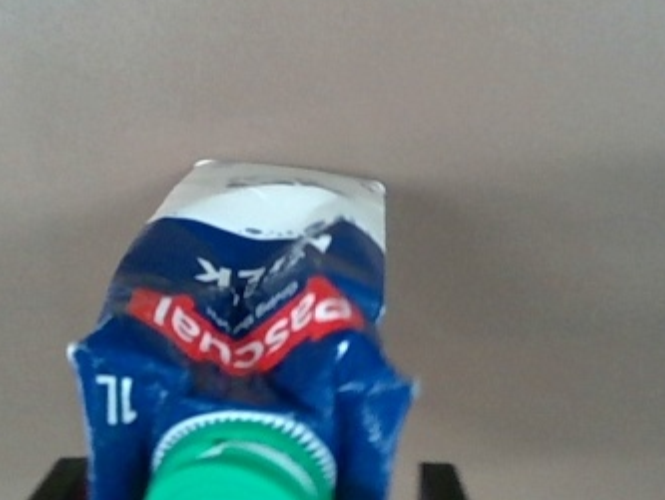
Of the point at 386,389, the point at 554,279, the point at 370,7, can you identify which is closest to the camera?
the point at 386,389

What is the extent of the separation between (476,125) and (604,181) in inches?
2.11

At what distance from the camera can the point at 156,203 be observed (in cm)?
30.5

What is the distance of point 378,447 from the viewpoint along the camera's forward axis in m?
0.132

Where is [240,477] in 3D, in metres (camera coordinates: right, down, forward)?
(-0.014, 0.035, 0.120)

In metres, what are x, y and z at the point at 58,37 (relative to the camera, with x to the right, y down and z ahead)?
(-0.105, -0.082, 0.290)

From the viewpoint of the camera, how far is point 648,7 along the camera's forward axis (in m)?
0.279

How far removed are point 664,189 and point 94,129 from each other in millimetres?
220

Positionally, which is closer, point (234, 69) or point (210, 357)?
point (210, 357)

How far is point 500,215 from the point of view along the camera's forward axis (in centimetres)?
30.1

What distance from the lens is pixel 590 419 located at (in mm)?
321

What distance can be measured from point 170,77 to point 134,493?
197mm

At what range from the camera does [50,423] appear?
0.332 metres

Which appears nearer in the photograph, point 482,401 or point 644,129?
point 644,129

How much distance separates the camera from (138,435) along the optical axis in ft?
0.419

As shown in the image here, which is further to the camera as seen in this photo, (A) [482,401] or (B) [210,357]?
(A) [482,401]

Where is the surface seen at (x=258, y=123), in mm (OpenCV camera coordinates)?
(-29, -49, 295)

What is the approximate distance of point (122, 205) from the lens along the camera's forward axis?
30.6 centimetres

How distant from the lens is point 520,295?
12.16 inches

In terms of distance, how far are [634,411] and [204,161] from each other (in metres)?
0.200

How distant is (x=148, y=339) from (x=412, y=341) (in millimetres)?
194

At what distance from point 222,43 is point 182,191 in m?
0.074

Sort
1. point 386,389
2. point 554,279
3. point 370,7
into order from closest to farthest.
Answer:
point 386,389
point 370,7
point 554,279
